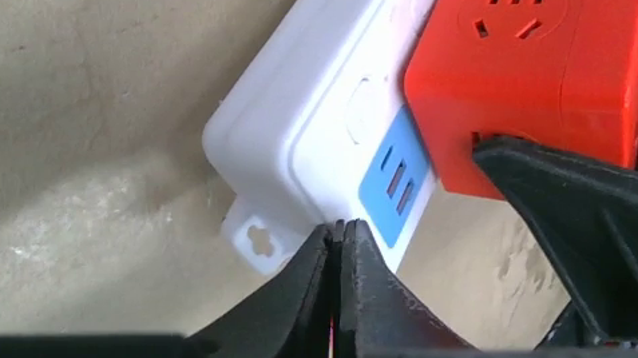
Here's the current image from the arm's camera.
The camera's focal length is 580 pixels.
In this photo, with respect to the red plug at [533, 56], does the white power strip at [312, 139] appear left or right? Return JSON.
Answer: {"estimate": "left"}
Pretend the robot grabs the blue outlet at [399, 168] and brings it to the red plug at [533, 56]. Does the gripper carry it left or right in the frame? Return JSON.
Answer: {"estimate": "right"}
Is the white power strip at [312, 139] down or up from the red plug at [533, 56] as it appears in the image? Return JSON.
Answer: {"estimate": "down"}
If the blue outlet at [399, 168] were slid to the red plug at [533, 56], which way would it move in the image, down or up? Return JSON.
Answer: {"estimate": "up"}
